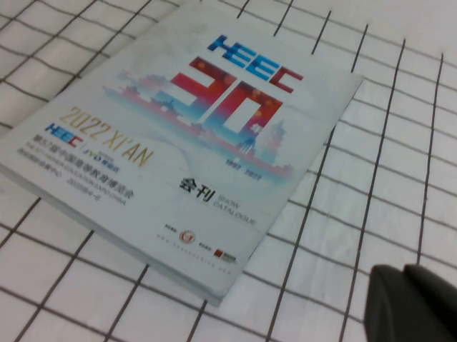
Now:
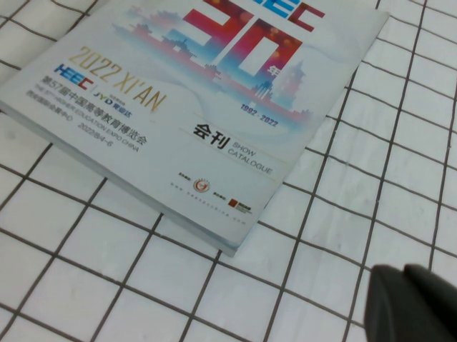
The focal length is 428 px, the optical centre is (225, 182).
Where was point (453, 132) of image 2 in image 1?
[428, 185]
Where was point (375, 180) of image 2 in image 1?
[356, 231]
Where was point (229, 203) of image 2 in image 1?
[215, 254]
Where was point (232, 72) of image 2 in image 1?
[216, 130]
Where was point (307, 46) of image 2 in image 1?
[287, 106]
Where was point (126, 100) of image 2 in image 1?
[115, 156]
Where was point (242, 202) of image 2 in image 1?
[227, 252]
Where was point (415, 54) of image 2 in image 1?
[390, 113]
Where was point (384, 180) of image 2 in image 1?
[364, 231]
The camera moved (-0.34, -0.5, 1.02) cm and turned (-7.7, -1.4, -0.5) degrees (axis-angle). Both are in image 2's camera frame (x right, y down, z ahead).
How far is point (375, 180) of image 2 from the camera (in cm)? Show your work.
Match in image 1: (356, 231)
Lens distortion: small
Corrected for the turn = (356, 231) rotated by (7.7, 1.4, 0.5) degrees = (366, 175)
Parallax in x = 366 - 375 = -9 px, too small to triangulate
Depth by eye ≈ 34.6 cm
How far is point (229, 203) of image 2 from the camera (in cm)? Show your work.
Match in image 1: (215, 254)
Lens distortion: small
Corrected for the turn = (215, 254) rotated by (7.7, 1.4, 0.5) degrees = (225, 196)
Parallax in y = 196 - 203 = -7 px, too small to triangulate
Depth by eye ≈ 29.8 cm
